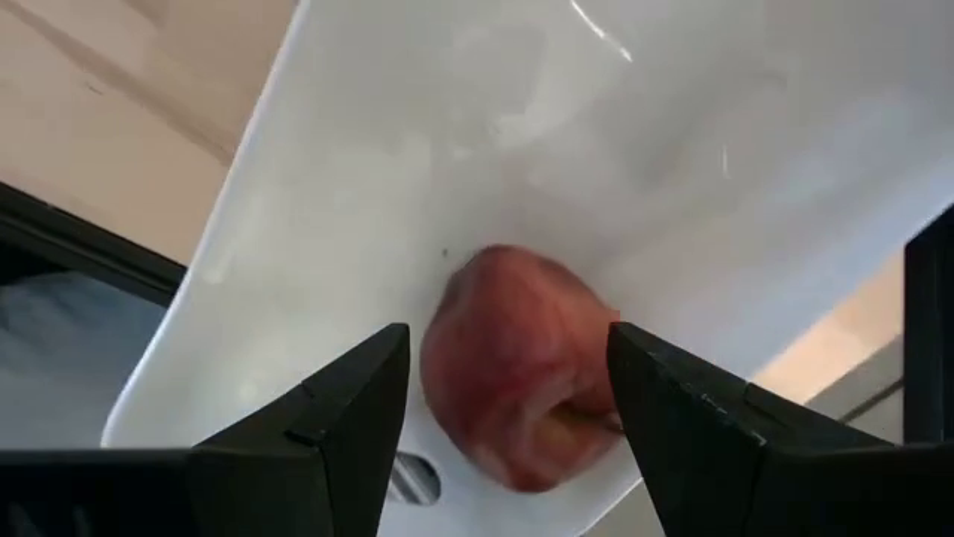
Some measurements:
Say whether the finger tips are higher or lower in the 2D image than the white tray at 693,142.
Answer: In the 2D image, the finger tips appear lower than the white tray at 693,142.
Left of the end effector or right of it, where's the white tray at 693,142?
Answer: From what I can see, right.
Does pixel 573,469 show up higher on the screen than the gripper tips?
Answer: No.
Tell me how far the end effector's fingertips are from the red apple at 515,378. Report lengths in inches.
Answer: I'd put it at 1.1 in.
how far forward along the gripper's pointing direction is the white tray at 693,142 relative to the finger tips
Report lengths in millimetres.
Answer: About 85 mm.
